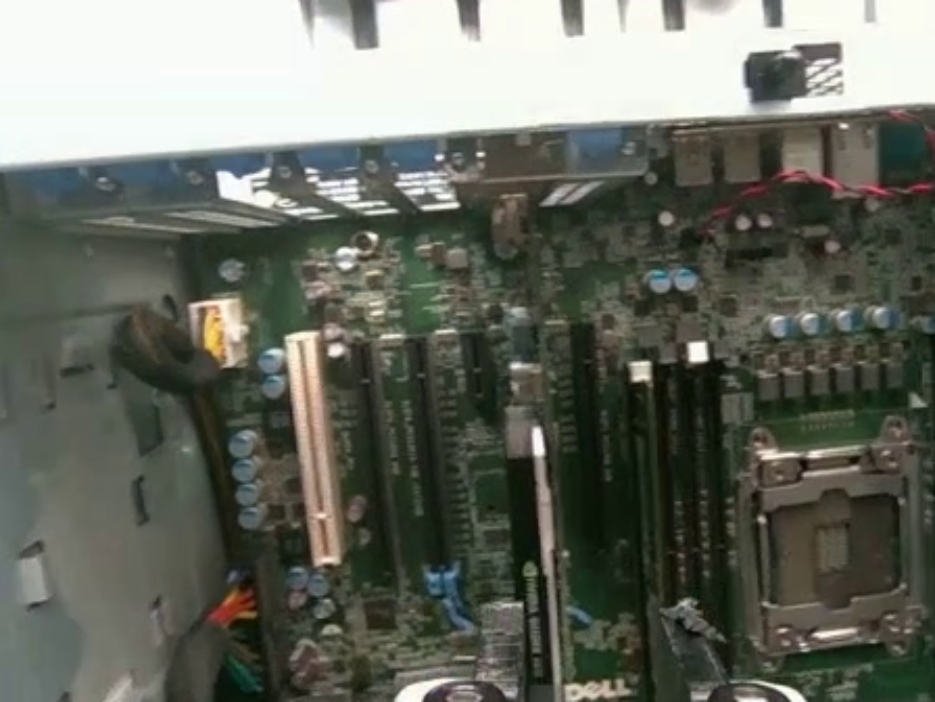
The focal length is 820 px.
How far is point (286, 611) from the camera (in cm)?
31.0
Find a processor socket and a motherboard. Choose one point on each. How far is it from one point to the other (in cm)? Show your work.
Processor socket: at (829, 519), depth ≈ 32.9 cm
Motherboard: at (704, 387), depth ≈ 31.5 cm
Gap across the image ≈ 7.5 cm
Depth gap = 32.9 - 31.5 = 1.4 cm
Total distance = √(gap across the image² + depth gap²) = √(7.5² + 1.4²) = 7.6 cm
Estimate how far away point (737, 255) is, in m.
0.304
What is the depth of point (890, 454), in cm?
32.4
